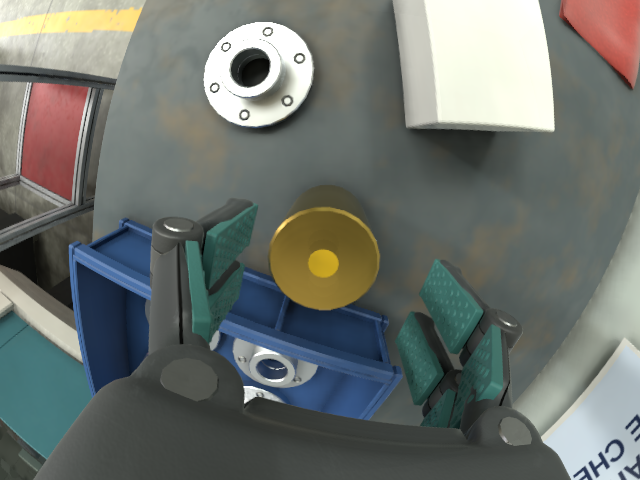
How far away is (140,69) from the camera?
0.629 feet

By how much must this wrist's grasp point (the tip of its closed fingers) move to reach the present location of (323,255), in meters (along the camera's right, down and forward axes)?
(-0.004, -0.014, 0.025)

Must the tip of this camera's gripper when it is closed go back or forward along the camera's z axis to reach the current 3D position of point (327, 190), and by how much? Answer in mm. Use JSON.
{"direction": "forward", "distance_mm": 67}

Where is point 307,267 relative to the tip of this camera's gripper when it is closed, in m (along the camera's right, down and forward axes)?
(-0.012, -0.008, 0.028)

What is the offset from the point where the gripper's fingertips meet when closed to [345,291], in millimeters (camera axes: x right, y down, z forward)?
(8, 6, 32)

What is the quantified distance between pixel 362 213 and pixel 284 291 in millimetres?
65

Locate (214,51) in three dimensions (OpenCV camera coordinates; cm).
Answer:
(-7.9, -14.1, 17.9)

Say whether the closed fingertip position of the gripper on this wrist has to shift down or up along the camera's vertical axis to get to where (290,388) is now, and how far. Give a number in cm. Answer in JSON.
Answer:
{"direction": "down", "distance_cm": 13.6}

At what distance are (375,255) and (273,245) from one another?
5.3cm

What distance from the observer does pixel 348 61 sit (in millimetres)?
188

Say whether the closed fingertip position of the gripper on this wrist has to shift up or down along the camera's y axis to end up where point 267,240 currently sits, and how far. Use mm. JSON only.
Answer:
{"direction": "up", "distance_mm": 22}

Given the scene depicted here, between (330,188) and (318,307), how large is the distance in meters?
0.083

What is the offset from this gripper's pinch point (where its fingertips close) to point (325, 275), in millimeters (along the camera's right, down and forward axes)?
(-3, -3, 29)

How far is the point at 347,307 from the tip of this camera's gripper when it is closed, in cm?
12.1

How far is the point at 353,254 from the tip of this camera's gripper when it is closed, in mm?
31

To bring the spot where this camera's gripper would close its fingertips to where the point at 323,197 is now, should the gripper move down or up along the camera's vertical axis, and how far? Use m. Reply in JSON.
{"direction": "up", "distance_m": 0.047}

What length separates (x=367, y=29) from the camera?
179 mm

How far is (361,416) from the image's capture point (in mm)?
194

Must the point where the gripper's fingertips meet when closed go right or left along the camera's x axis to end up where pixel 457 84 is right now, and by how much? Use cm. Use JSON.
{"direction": "right", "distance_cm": 6.4}

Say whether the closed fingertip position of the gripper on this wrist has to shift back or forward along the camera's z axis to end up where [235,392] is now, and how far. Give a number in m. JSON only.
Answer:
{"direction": "back", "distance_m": 0.091}
